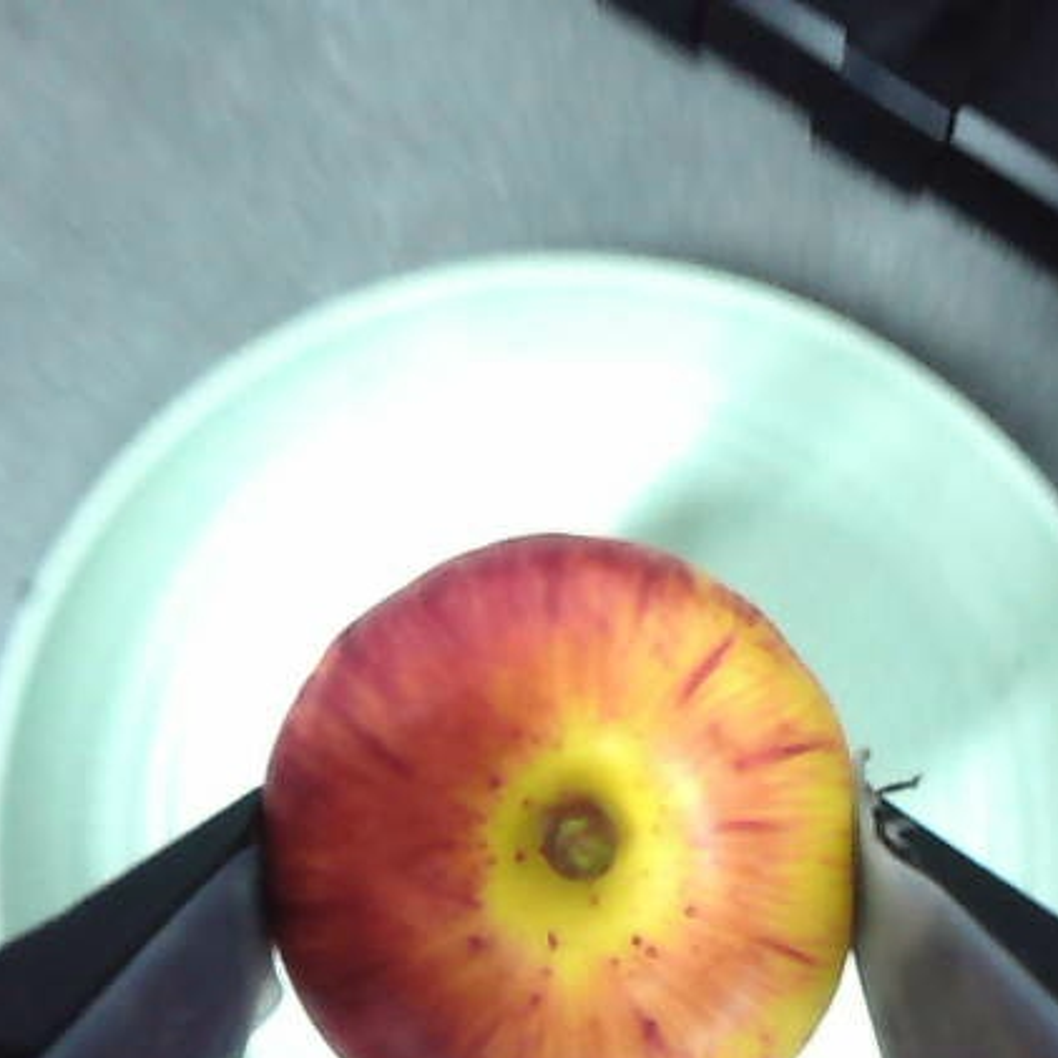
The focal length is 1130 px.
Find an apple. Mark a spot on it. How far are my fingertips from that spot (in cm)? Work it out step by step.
Where the fingertips would meet: pixel (566, 818), depth ~ 13.4 cm
Apple: pixel (561, 785), depth ~ 11.2 cm
Ahead = object depth - fingertip depth = 11.2 - 13.4 = -2.2 cm
Right of the fingertips ~ 0.0 cm
Down from the fingertips ~ -0.7 cm
Straight-line distance = sqrt(ahead**2 + right**2 + down**2) = sqrt((-2.2)**2 + 0.0**2 + (-0.7)**2) = 2.3 cm
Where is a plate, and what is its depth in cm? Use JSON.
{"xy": [684, 408], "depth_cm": 21.2}
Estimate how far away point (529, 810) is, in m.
0.112
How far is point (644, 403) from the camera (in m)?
0.212
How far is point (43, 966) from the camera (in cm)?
8.8
